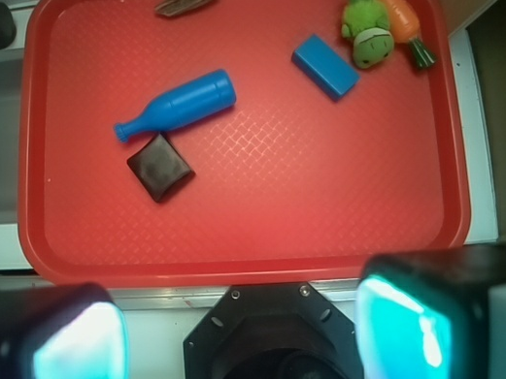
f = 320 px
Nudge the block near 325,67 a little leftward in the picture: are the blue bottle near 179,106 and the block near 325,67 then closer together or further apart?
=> Closer together.
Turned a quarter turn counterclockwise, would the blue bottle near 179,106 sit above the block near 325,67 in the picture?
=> No.
